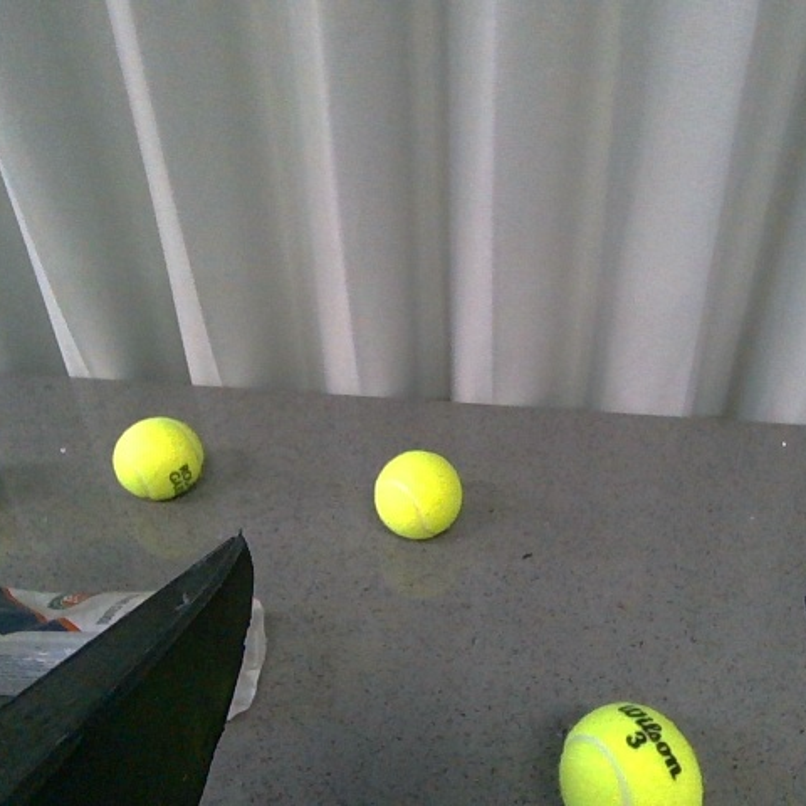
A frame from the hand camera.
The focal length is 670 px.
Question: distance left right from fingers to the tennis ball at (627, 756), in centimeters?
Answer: right: 6.6 centimeters

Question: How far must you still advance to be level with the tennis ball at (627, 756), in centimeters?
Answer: 10.9 centimeters

